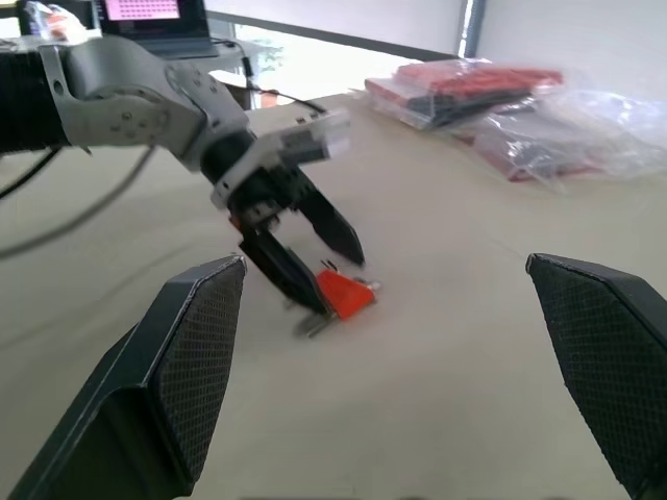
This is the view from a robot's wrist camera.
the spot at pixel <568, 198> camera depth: 0.438 meters.
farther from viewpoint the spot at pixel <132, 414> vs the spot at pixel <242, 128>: The spot at pixel <242, 128>.
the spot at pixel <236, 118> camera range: 0.286 meters.
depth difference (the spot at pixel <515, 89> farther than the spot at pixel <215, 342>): 0.547 meters.
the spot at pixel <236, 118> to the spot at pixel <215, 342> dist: 0.237 meters.
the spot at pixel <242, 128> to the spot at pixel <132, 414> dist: 0.259 meters.
